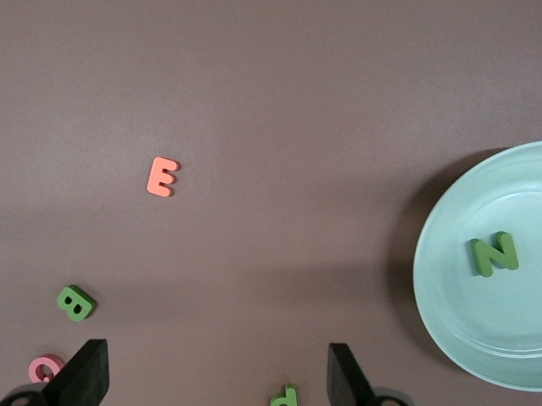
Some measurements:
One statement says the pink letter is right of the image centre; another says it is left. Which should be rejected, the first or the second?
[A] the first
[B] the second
A

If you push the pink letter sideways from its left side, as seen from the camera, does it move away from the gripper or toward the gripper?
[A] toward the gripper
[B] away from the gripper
A

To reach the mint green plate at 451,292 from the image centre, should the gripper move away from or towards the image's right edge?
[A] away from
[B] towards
B

